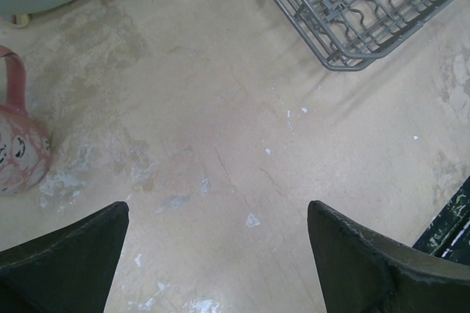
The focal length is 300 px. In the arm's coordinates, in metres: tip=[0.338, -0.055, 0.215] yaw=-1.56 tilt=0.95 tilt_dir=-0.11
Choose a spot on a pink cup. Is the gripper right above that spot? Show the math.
Pink cup: pixel (15, 143)
Going straight down, the gripper lands at: (195, 199)
Error right in the image ≈ -0.151 m
Error up in the image ≈ 0.048 m
Image right, in the arm's axes = (cos(yaw), sin(yaw)) = (cos(-1.56), sin(-1.56)) = (0.011, -1.000)
Image up, in the arm's axes = (-sin(yaw), cos(yaw)) = (1.000, 0.011)
Move = error right × image right + error up × image up = -0.151 × (0.011, -1.000) + 0.048 × (1.000, 0.011) = (0.046, 0.152) m
Target = tip + move = (0.338, -0.055) + (0.046, 0.152) = (0.384, 0.097) m
Length of the move = √(0.046² + 0.152²) = 0.159 m
Lined up (within 0.02 m)? 0.159 ≥ 0.02, so no
